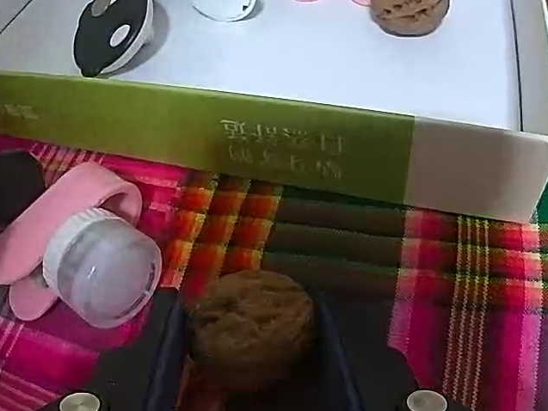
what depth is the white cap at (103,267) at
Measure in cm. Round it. About 12 centimetres
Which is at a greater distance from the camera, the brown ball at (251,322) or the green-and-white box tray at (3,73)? The green-and-white box tray
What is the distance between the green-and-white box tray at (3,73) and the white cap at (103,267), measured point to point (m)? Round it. About 0.08 metres
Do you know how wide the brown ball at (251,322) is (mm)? About 26 millimetres
